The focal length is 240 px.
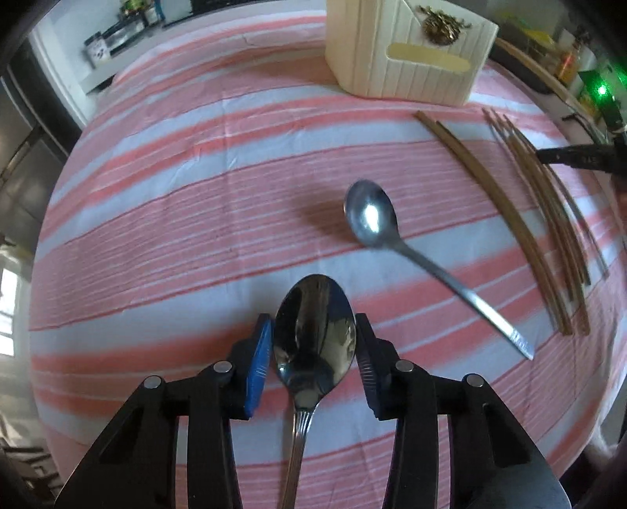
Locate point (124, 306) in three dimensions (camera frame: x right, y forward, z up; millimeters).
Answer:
(-127, 127, -32)

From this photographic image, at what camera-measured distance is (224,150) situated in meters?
0.171

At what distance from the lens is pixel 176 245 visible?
0.142m

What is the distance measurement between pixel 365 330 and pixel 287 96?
0.218 m

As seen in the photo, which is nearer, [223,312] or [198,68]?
[223,312]

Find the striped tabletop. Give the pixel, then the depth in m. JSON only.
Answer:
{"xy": [176, 219], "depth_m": 0.149}

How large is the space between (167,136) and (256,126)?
9.4 centimetres

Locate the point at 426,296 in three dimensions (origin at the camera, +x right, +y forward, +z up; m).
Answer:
(0.067, 0.129, -0.021)

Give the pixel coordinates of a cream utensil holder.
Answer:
[404,55]

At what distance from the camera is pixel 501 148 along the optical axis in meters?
0.178

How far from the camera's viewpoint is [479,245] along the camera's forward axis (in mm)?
139

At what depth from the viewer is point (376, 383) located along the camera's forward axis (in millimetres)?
74

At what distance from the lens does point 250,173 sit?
16.1 cm

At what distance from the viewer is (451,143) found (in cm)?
17.2

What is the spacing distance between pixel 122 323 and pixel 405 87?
313 millimetres

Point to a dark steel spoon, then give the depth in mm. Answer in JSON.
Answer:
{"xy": [312, 345], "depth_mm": 94}

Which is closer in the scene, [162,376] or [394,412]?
[394,412]

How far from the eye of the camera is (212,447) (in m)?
0.044

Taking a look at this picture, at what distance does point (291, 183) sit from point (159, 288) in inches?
4.38

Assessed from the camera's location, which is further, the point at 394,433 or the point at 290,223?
the point at 290,223
